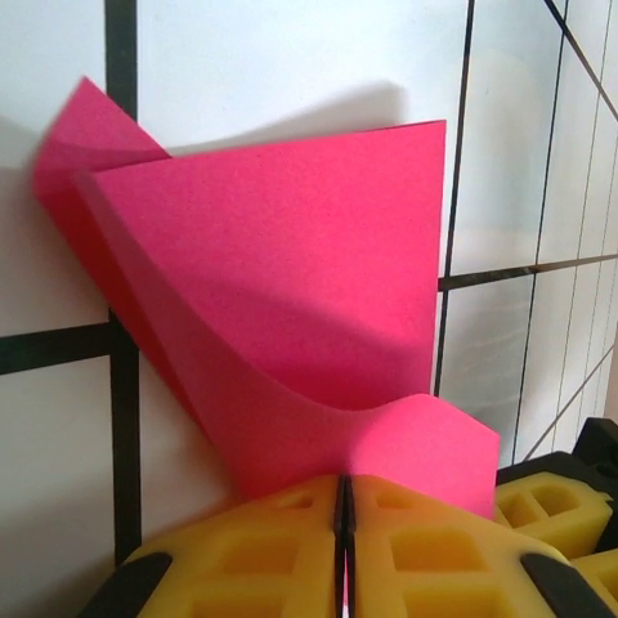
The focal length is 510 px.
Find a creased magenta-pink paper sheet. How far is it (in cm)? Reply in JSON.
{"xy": [269, 271], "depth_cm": 8.0}
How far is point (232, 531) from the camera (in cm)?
7.0
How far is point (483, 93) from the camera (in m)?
0.147
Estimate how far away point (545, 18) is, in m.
0.186
